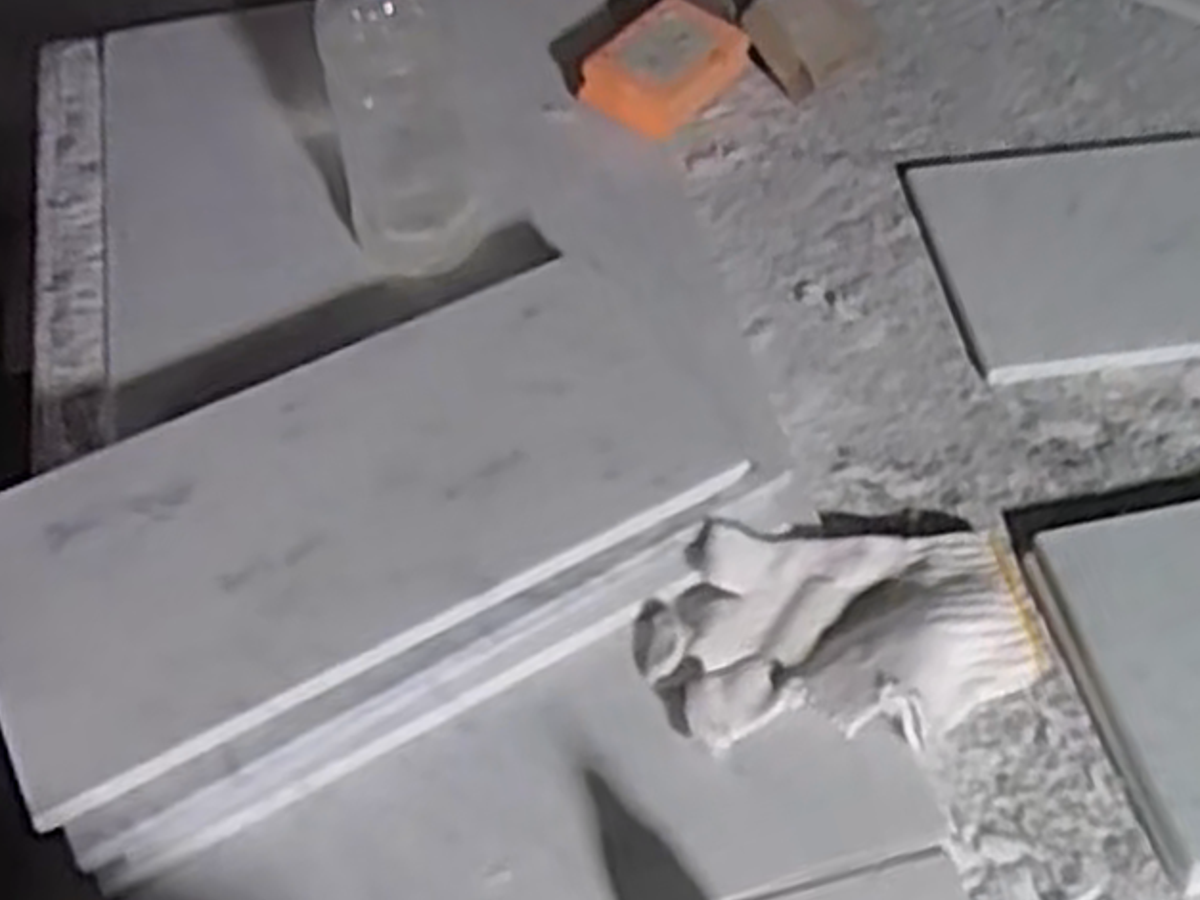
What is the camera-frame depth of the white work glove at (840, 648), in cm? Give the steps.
Opposite edges: (632, 638), (1045, 638)
Physical size across the line of sight ~ 17.0 cm
Apparent size = 1045 - 632 = 413 px
Focal length ~ 1490 px
Distance = focal length * physical size / apparent size = 1490 * 17.0 / 413 = 61.3 cm
